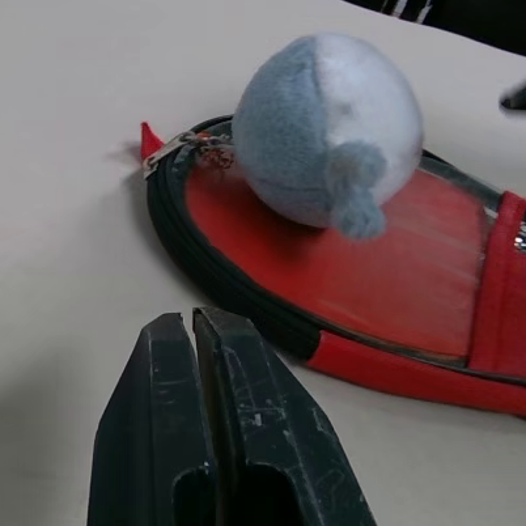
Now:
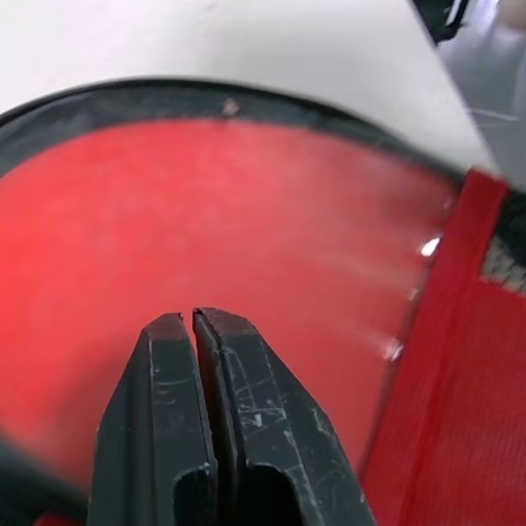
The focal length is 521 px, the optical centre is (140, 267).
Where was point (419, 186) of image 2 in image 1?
[520, 201]
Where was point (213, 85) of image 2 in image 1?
hidden
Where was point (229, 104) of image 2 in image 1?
hidden
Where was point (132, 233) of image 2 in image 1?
hidden
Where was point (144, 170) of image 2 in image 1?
hidden
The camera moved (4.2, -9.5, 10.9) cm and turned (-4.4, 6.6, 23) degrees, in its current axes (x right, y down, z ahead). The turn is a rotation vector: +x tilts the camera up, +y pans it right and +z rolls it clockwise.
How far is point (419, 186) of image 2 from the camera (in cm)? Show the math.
In image 1: (520, 201)
Lens distortion: too large to triangulate
Depth by eye ≈ 16.5 cm
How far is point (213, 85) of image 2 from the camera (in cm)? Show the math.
In image 1: hidden, so can't triangulate
Depth by eye ≈ 20.4 cm
